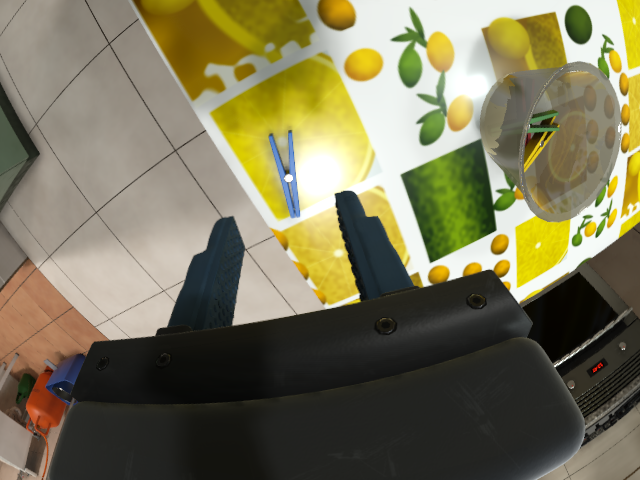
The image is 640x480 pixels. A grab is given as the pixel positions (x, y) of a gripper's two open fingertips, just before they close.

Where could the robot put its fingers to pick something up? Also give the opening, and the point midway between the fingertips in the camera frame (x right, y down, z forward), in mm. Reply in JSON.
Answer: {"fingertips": [[266, 176], [309, 172]], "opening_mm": 35, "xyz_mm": [-26, -53, 241]}

